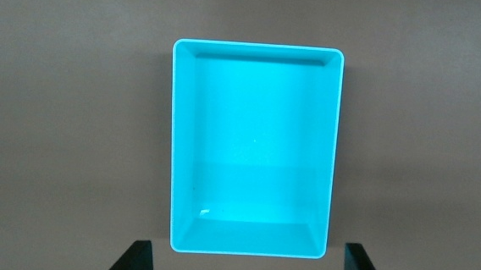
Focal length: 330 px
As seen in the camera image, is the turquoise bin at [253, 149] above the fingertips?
Yes.
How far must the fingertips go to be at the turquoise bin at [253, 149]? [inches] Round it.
The separation between the fingertips and the turquoise bin measures 16 inches.
